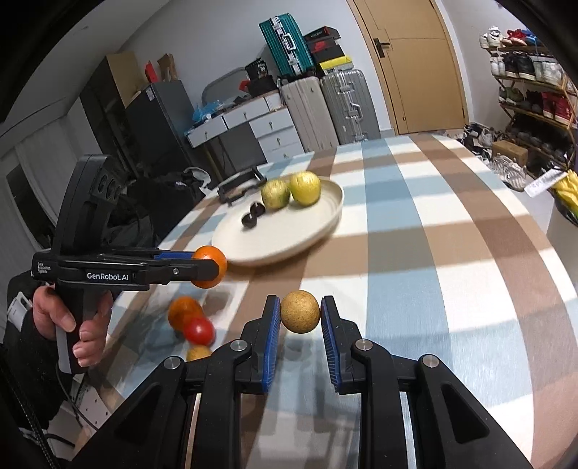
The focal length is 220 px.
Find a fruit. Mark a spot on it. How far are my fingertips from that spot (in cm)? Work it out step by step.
Where the fingertips would meet: at (301, 310), depth: about 12.9 cm
Fruit: at (300, 308), depth: about 12.5 cm
Ahead = object depth - fingertip depth = 12.5 - 12.9 = -0.4 cm
Right of the fingertips: about -0.1 cm
Down from the fingertips: about -0.2 cm
Distance = sqrt(ahead^2 + right^2 + down^2) = sqrt((-0.4)^2 + (-0.1)^2 + (-0.2)^2) = 0.5 cm
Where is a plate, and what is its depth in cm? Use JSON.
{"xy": [284, 233], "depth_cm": 30.9}
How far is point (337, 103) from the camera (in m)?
1.52
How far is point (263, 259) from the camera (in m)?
0.24
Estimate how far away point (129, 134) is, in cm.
185.5
